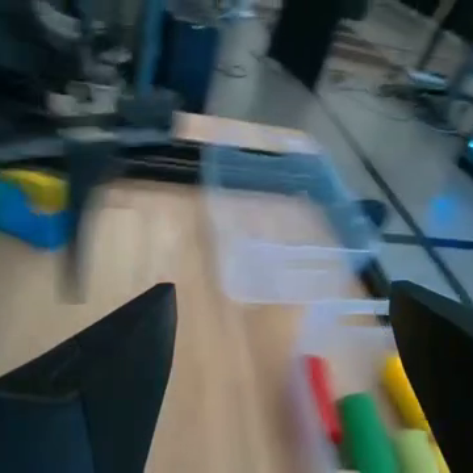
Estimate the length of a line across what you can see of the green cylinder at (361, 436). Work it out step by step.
Physical size ~ 2.9 cm
Edge pixels: (343, 441), (385, 430)
Size in the image = sqrt((385 - 343)**2 + (441 - 430)**2) = 43 px
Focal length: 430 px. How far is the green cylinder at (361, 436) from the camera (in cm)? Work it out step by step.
Distance from the camera = focal length * physical size / size in the image = 430 * 2.9 / 43 = 29.0 cm
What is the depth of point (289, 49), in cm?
326.4
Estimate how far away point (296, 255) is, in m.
0.389
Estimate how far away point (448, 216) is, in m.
2.444
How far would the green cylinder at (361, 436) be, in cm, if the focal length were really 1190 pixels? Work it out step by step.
Distance from the camera = focal length * physical size / size in the image = 1190 * 2.9 / 43 = 80.3 cm
